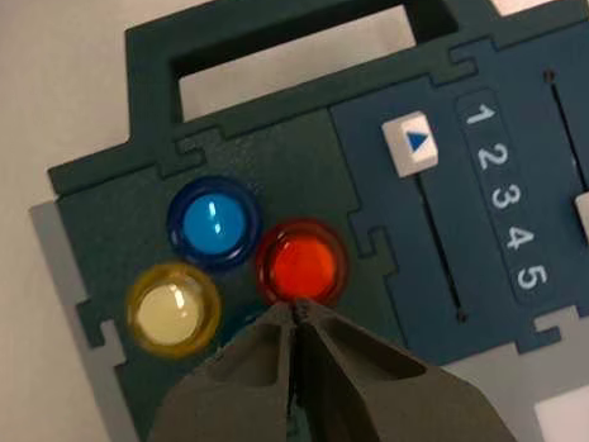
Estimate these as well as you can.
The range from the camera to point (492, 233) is 0.193m.
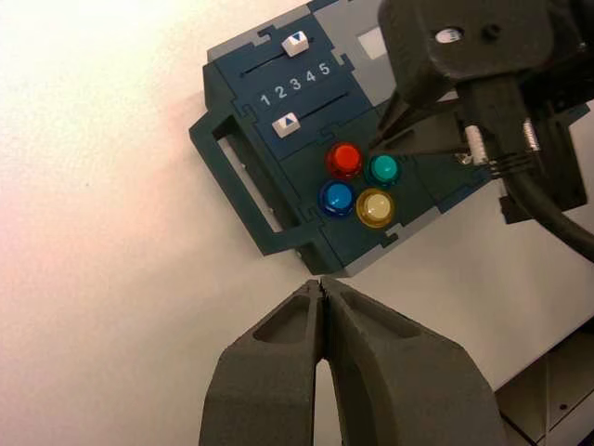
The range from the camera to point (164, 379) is 0.364m.
